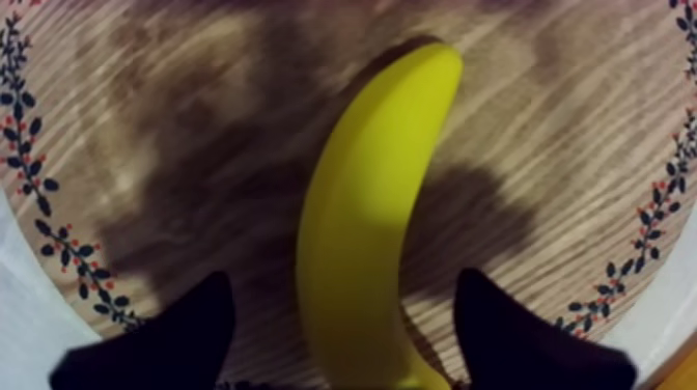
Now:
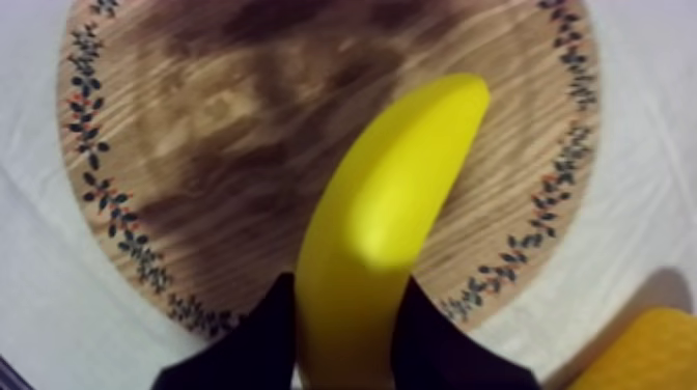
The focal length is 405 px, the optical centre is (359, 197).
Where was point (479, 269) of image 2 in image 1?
[570, 306]
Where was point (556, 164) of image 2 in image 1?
[669, 167]
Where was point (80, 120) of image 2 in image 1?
[18, 152]
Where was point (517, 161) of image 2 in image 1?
[624, 165]
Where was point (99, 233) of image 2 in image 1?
[68, 294]
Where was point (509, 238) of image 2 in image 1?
[609, 265]
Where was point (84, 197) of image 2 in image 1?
[42, 251]
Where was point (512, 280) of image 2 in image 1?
[606, 315]
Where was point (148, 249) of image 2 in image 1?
[132, 312]
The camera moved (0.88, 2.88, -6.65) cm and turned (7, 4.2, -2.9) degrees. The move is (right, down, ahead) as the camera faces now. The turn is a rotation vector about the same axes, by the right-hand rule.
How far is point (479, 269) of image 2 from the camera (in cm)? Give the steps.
In image 1: (570, 306)
Lens distortion: too large to triangulate
Estimated depth: about 21.6 cm
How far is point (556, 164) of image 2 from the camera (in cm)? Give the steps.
In image 1: (669, 167)
Lens distortion: too large to triangulate
Estimated depth: about 20.9 cm
